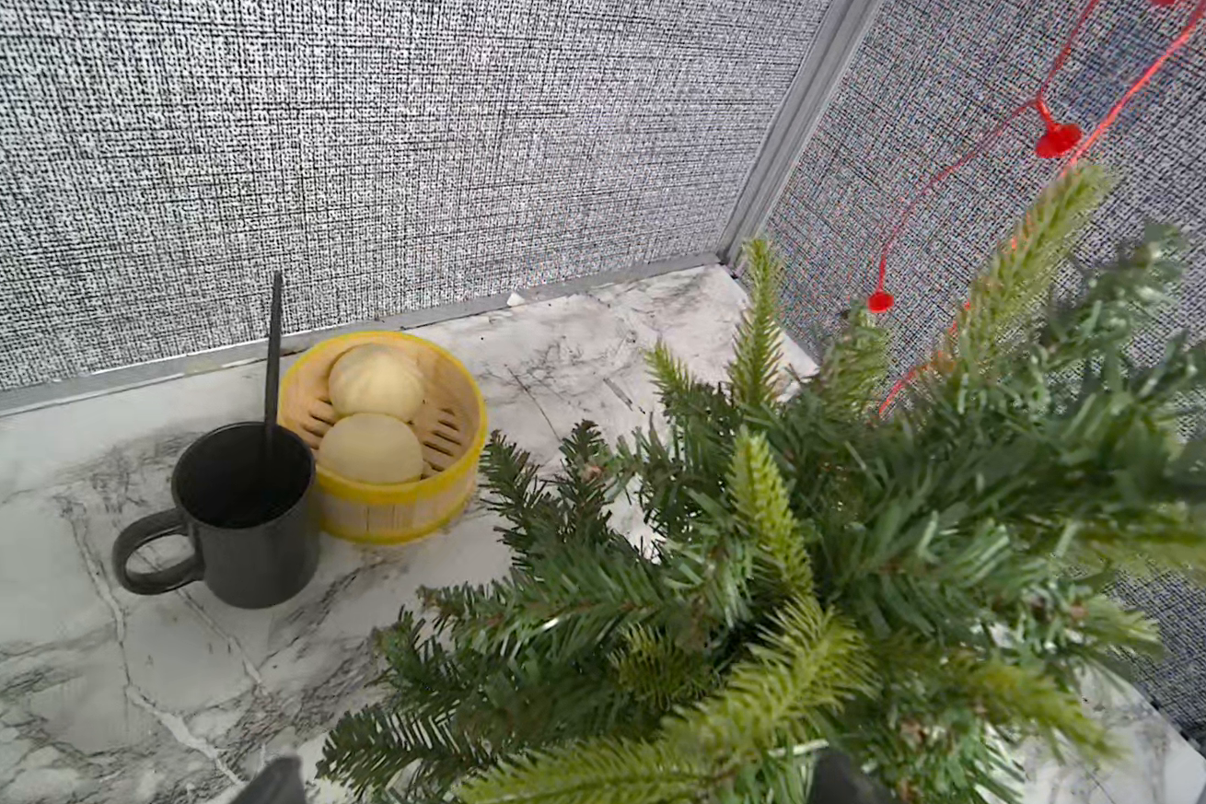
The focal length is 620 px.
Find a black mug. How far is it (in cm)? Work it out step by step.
Position in the image: (240, 486)
Edge pixels: (210, 589), (232, 425)
Size in the image = √((232 - 210)² + (589 - 425)²) = 165 px
Actual size ≈ 10.1 cm
Depth = focal length · actual size / size in the image = 620 · 10.1 / 165 = 38.0 cm
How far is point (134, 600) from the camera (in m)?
0.405
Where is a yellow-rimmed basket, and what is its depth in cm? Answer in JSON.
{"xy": [369, 513], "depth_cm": 44.8}
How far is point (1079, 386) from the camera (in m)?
0.165
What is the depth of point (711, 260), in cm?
87.5
